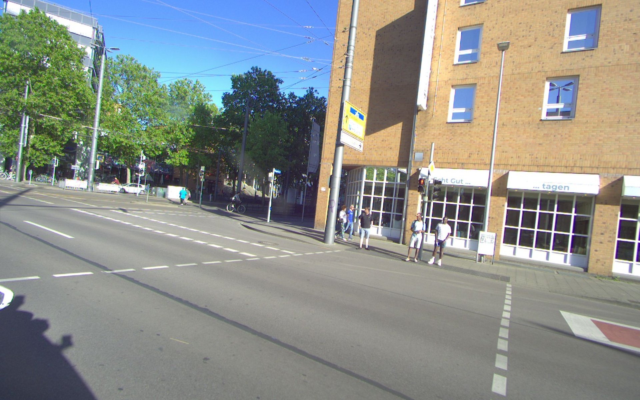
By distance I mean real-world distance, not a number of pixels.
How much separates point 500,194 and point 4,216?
18615 millimetres

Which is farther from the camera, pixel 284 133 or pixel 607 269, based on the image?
pixel 284 133

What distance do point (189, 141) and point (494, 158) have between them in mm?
36349

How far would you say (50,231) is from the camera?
8818 millimetres

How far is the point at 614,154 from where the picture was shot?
1288 centimetres

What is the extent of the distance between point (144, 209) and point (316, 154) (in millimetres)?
13205

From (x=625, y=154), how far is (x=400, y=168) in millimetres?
8958

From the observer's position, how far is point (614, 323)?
6.78 m

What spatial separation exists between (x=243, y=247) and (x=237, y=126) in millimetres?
45258

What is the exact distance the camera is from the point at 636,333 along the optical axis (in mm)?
6207

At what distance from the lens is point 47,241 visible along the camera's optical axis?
7530 mm

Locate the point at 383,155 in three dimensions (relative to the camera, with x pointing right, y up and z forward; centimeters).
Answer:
(336, 281, 1787)

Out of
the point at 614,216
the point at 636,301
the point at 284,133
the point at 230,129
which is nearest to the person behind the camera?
the point at 636,301

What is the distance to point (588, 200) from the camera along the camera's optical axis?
13671 millimetres

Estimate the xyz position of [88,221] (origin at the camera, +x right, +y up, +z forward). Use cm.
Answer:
(-843, -43, 1189)

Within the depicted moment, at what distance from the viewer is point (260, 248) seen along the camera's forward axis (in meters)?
11.1

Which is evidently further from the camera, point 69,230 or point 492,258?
point 492,258

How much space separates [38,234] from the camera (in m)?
8.19

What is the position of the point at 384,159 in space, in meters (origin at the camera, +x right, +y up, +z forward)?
(3.44, 2.58, 17.83)

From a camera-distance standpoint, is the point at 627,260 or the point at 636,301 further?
the point at 627,260

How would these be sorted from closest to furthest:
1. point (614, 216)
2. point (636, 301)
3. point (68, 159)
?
point (636, 301)
point (614, 216)
point (68, 159)

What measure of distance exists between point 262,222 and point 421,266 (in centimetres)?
1255

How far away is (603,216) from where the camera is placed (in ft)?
42.6
